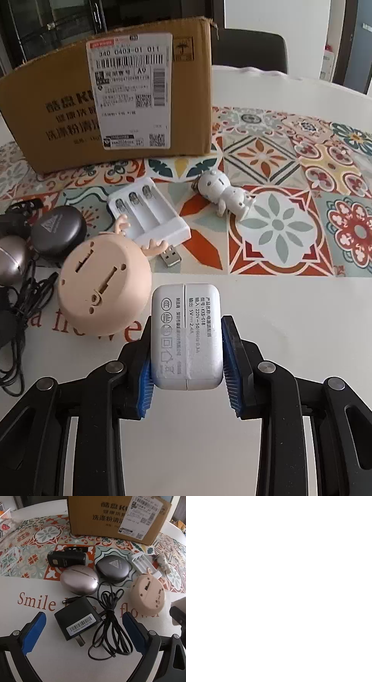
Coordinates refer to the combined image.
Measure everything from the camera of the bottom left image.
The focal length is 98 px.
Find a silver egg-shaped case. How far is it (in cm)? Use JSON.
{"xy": [79, 581], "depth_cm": 14.4}
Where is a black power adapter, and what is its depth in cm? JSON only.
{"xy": [75, 620], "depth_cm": 11.7}
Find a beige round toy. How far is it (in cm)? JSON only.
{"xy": [148, 595], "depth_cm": 12.8}
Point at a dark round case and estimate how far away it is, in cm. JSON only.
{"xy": [113, 568], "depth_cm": 15.6}
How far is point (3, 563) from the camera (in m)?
0.201
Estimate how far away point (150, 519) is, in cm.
15.2
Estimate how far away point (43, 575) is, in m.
0.181
